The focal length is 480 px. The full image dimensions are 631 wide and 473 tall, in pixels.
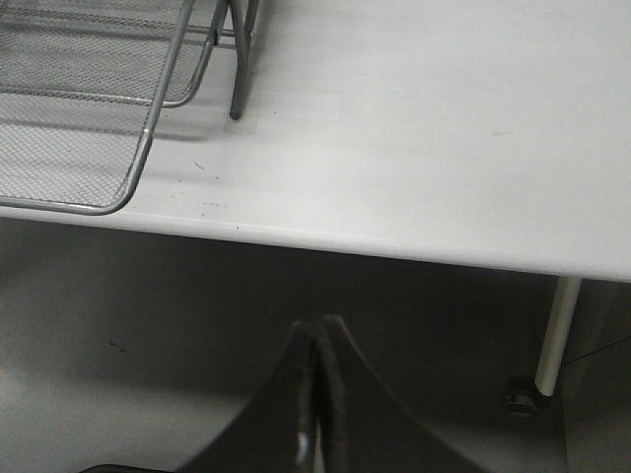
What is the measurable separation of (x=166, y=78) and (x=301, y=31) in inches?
9.05

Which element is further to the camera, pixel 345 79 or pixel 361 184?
pixel 345 79

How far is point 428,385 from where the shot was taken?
1.007 metres

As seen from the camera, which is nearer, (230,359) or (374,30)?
(374,30)

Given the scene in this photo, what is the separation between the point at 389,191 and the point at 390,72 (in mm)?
136

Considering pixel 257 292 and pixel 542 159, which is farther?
pixel 257 292

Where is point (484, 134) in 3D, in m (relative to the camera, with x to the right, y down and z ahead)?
(0.157, -0.083, 0.445)

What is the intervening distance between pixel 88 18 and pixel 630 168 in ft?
1.764

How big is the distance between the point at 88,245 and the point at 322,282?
22.89 inches

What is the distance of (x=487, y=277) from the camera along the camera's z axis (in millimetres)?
1045

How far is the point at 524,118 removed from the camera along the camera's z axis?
1.484ft

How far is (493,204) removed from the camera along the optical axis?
413 millimetres

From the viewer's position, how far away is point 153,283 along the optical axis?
1.152 m

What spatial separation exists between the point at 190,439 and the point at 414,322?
1.737 feet

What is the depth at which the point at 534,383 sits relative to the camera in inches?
39.24

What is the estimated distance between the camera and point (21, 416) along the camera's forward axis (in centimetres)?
104.3

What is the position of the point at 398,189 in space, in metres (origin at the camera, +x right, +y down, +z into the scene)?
(0.075, -0.031, 0.421)

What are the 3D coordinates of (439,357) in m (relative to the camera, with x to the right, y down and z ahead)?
(0.267, 0.278, 1.028)

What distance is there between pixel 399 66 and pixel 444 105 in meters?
0.063

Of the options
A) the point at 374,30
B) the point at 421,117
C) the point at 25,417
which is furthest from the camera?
the point at 25,417

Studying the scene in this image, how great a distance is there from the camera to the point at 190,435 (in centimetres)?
101.9

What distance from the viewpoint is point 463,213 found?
410 millimetres

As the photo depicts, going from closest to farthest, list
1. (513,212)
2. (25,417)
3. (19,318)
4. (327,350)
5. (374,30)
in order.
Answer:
1. (327,350)
2. (513,212)
3. (374,30)
4. (25,417)
5. (19,318)
